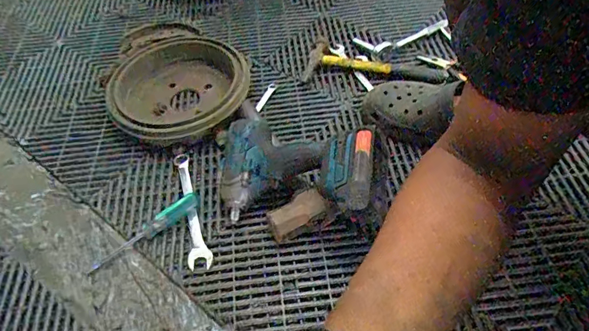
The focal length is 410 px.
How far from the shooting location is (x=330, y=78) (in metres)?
0.755

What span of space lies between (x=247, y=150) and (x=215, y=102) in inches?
9.13

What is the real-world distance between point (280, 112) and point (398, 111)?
0.653ft

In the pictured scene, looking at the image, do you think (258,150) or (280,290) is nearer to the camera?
(280,290)

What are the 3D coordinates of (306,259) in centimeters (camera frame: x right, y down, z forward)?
(1.7, 12.7, 55.6)

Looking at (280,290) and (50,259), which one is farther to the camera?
(50,259)

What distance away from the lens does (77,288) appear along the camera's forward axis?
0.566m

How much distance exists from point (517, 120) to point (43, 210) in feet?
2.262

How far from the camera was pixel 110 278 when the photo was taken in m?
0.572

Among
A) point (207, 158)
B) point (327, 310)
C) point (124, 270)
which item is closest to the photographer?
point (327, 310)

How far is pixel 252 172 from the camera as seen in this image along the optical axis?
0.576m

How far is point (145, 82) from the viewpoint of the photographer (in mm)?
741

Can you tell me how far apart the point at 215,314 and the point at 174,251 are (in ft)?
0.372

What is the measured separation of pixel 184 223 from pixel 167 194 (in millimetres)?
74

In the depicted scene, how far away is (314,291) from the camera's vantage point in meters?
0.532

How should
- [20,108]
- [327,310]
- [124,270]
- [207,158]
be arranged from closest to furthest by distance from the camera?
[327,310]
[124,270]
[207,158]
[20,108]

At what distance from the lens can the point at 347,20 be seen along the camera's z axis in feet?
2.778

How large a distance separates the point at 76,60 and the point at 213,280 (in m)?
0.539

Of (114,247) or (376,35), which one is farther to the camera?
(376,35)

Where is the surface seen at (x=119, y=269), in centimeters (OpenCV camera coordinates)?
(-24.6, 14.6, 58.1)

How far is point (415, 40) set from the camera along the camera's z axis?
78.5cm

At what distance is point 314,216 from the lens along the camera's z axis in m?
0.548

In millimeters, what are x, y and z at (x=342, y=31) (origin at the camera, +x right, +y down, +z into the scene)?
(96, -269, 829)
